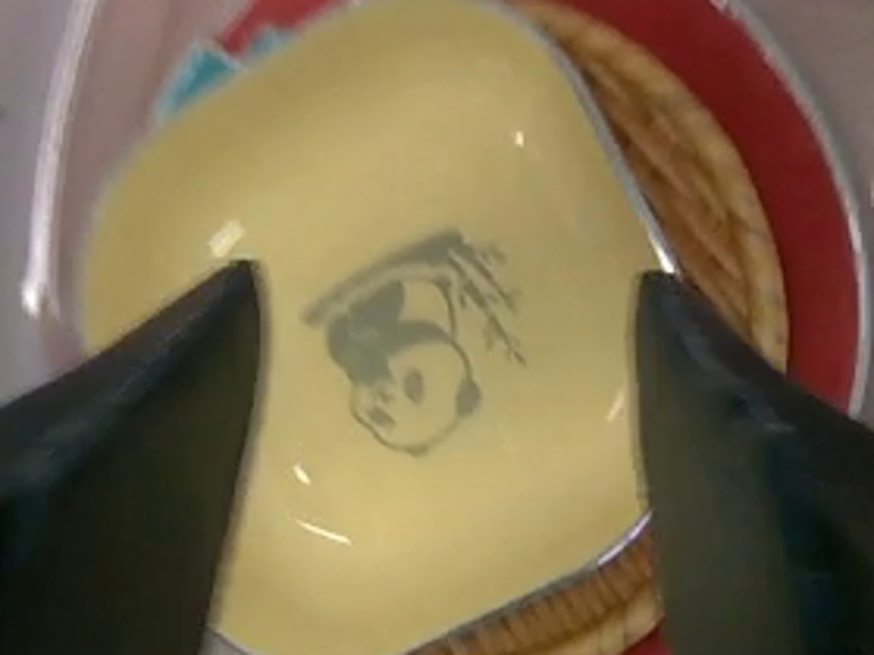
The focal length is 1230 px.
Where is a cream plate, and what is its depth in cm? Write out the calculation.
Location: (430, 199)
Edge pixels: (266, 60), (515, 601)
Span in pixels = √((515 − 266)² + (601 − 60)²) = 596 px
Actual span ≈ 14.4 cm
Distance = focal length × actual span / span in pixels = 1230 × 14.4 / 596 = 29.7 cm
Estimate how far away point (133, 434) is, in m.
0.094
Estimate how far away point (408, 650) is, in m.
0.279
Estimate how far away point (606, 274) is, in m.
0.284
